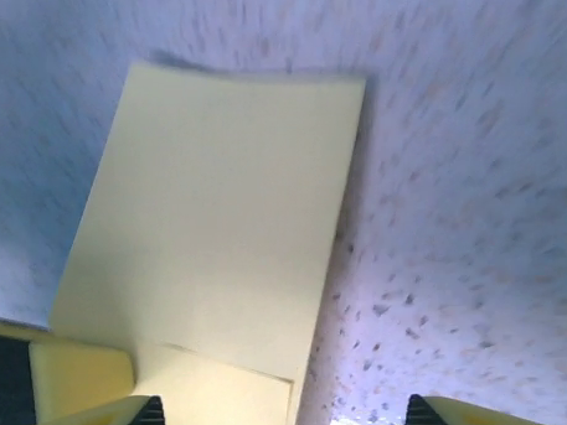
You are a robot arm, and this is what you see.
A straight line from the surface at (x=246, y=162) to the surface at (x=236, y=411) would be 9 cm long.
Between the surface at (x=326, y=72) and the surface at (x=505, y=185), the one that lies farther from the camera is the surface at (x=326, y=72).
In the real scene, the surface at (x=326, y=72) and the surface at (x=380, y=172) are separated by 4 cm, point to point.
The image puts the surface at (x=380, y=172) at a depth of 15 cm.
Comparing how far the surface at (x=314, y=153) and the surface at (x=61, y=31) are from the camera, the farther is the surface at (x=61, y=31).
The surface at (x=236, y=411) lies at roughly 16 cm from the camera.
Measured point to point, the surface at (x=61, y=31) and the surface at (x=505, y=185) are 21 cm apart.
